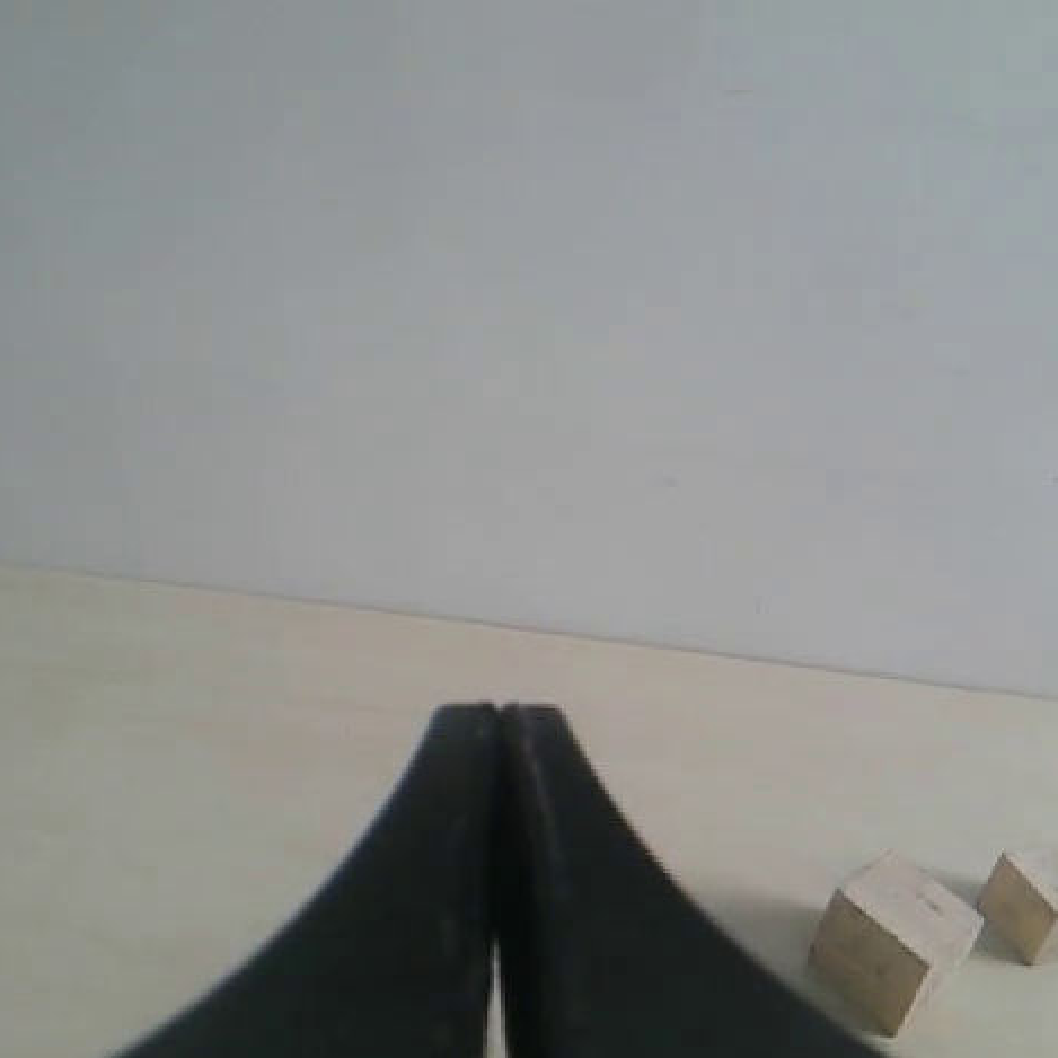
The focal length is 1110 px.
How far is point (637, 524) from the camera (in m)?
0.700
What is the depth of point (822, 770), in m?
0.660
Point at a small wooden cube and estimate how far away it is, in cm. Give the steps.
Position in the image: (894, 935)
Edges: (841, 992), (937, 884)
Apparent size = √((937 - 841)² + (992 - 884)²) = 144 px
True size ≈ 6.7 cm
Distance = focal length · true size / apparent size = 1110 · 6.7 / 144 = 51.6 cm
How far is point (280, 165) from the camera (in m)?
0.593
